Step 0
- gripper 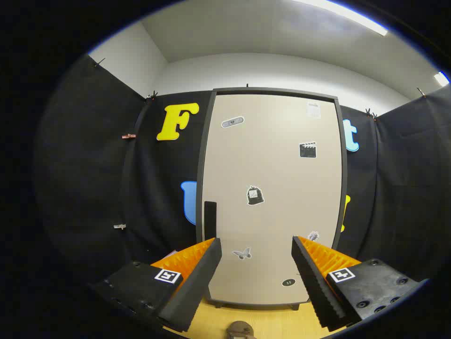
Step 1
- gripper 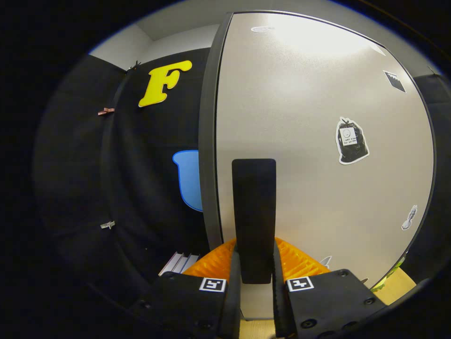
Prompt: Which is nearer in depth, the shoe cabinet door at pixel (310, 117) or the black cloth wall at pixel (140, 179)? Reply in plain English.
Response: In this photo, of the shoe cabinet door at pixel (310, 117) and the black cloth wall at pixel (140, 179), the one closer to the camera is the shoe cabinet door.

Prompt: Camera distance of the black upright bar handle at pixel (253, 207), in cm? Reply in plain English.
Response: The camera sees the black upright bar handle at pixel (253, 207) at a depth of 9.5cm.

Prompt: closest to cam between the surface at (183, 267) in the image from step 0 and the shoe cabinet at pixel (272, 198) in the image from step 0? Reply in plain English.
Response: Comparing the surface at (183, 267) in the image from step 0 and the shoe cabinet at pixel (272, 198) in the image from step 0, the smaller distance from the camera belongs to the surface at (183, 267) in the image from step 0.

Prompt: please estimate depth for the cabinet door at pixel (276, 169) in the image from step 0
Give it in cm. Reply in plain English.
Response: The z-distance from the camera to the cabinet door at pixel (276, 169) in the image from step 0 is 33.0cm.

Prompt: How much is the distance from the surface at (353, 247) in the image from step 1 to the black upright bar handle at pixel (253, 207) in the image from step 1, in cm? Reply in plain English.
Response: Going straight from the surface at (353, 247) in the image from step 1 to the black upright bar handle at pixel (253, 207) in the image from step 1 covers 15.4cm.

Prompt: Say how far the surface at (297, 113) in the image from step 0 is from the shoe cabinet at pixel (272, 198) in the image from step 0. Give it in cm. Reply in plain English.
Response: The 3D distance between the surface at (297, 113) in the image from step 0 and the shoe cabinet at pixel (272, 198) in the image from step 0 comes to 24.9cm.

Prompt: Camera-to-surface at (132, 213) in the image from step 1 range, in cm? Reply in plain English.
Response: Looking through the camera, the surface at (132, 213) in the image from step 1 is about 66.7cm away.

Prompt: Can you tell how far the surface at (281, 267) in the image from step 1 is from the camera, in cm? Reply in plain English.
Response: The picture puts the surface at (281, 267) in the image from step 1 at a depth of 7.5cm.

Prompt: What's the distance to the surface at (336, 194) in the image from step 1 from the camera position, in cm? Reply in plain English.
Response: In camera coordinates, the surface at (336, 194) in the image from step 1 has a depth of 11.4cm.

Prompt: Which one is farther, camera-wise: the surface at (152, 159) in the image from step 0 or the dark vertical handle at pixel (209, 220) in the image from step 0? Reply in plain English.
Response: Between the surface at (152, 159) in the image from step 0 and the dark vertical handle at pixel (209, 220) in the image from step 0, the greater distance from the camera belongs to the surface at (152, 159) in the image from step 0.

